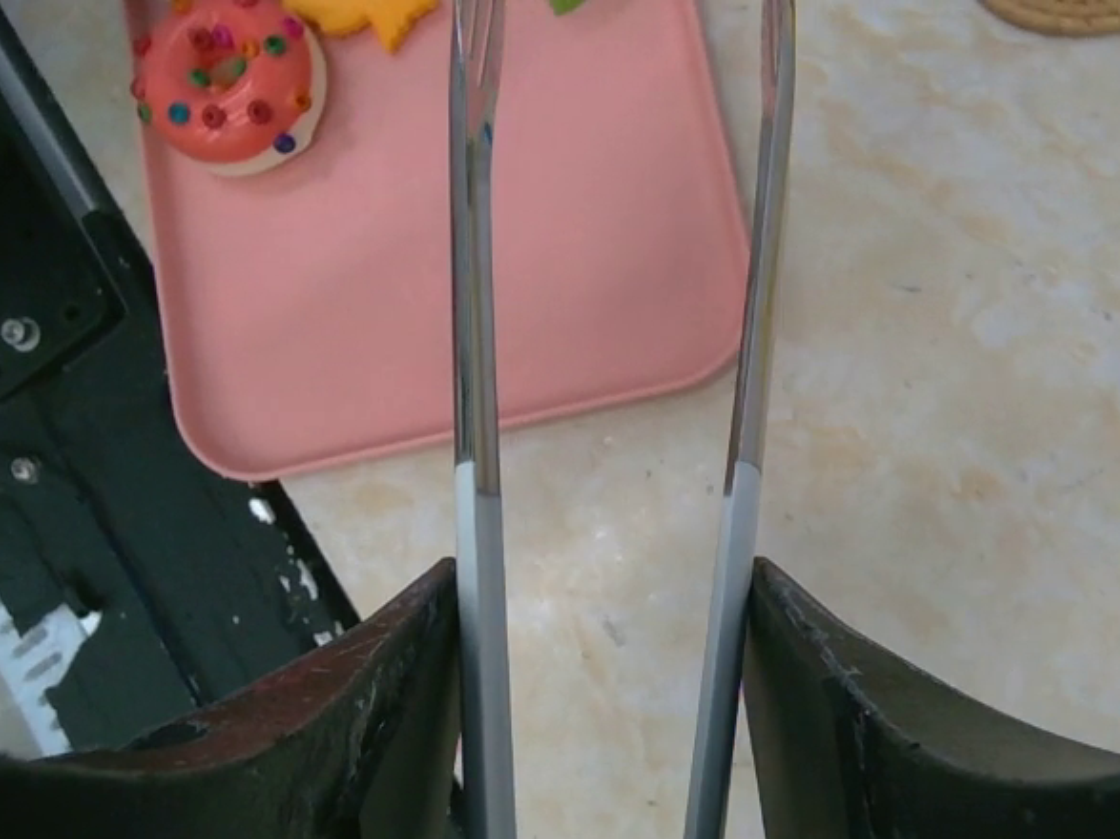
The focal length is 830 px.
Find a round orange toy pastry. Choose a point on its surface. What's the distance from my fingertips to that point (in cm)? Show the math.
Where the fingertips would meet: at (608, 577), depth ≈ 14.9 cm
Round orange toy pastry: at (228, 86), depth ≈ 30.1 cm
Forward = object depth - fingertip depth = 30.1 - 14.9 = 15.2 cm
Right of the fingertips ≈ -14.4 cm
Down from the fingertips ≈ -15.9 cm
Total distance = √(forward² + right² + down²) = √(15.2² + (-14.4)² + (-15.9)²) = 26.3 cm
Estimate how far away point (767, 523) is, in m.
0.287
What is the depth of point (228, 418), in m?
0.315
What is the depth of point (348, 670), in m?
0.093
